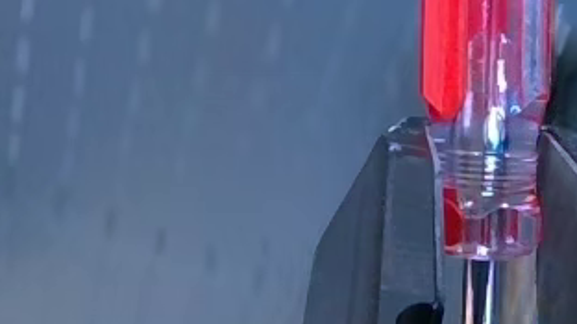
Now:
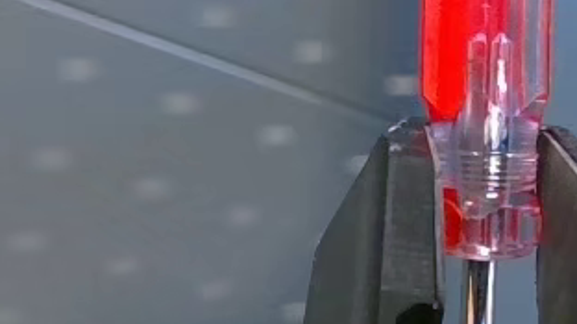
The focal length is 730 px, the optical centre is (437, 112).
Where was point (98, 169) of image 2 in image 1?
out of view
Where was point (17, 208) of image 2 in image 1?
out of view
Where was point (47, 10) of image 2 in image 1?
out of view
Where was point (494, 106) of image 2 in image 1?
moved
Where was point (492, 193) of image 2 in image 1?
moved
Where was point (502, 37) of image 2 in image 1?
moved
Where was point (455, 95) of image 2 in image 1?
moved
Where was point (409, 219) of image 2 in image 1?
on the gripper
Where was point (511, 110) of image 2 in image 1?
moved
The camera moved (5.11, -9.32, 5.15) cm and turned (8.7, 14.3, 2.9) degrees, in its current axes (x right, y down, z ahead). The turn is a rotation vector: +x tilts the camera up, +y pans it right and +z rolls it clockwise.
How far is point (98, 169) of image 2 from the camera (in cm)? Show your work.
In image 1: out of view, so can't triangulate
Depth by eye ≈ 18.6 cm
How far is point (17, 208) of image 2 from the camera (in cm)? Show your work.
In image 1: out of view, so can't triangulate
Depth by eye ≈ 18.6 cm
